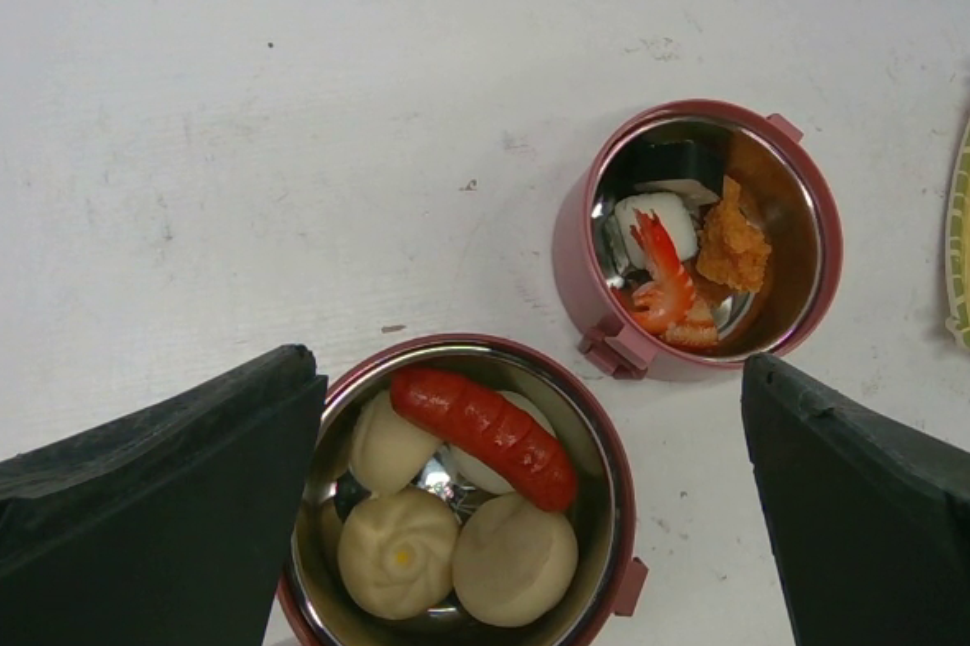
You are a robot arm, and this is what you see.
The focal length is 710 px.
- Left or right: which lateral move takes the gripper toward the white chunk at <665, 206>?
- Right
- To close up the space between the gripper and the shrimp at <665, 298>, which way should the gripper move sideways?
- Right
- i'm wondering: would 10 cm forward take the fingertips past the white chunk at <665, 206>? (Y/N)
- N
